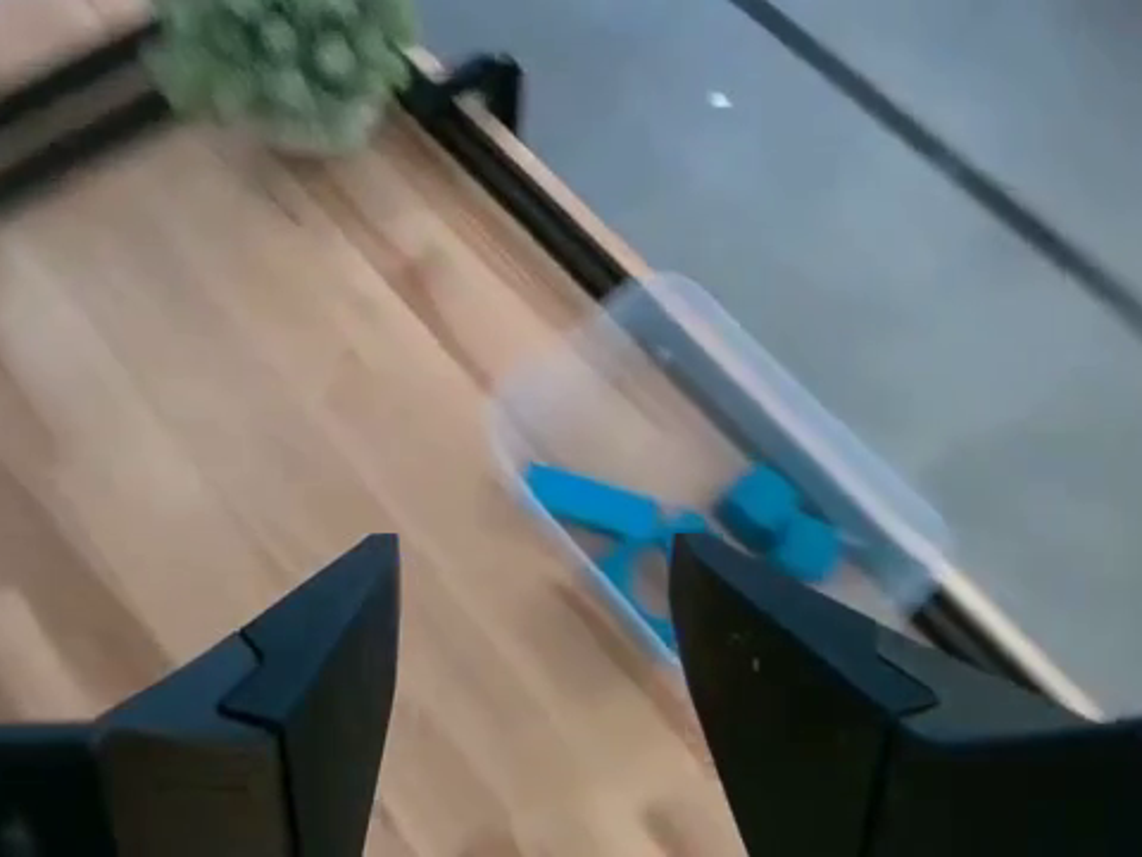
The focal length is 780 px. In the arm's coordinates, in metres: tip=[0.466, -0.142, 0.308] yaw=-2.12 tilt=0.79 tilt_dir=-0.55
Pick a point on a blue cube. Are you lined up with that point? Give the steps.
Blue cube: pixel (760, 501)
Spot straight below the gripper: (494, 722)
Gap right in the image ≈ 0.142 m
Gap up in the image ≈ 0.109 m
Image right, in the arm's axes = (cos(yaw), sin(yaw)) = (cos(-2.12), sin(-2.12)) = (-0.522, -0.853)
Image up, in the arm's axes = (-sin(yaw), cos(yaw)) = (0.853, -0.522)
Move = gap right * image right + gap up * image up = 0.142 * (-0.522, -0.853) + 0.109 * (0.853, -0.522) = (0.019, -0.178) m
Target = tip + move = (0.466, -0.142) + (0.019, -0.178) = (0.485, -0.320) m
Length of the move = sqrt(0.019^2 + (-0.178)^2) = 0.179 m
Lined up (within 0.02 m)? 0.179 >= 0.02, so no
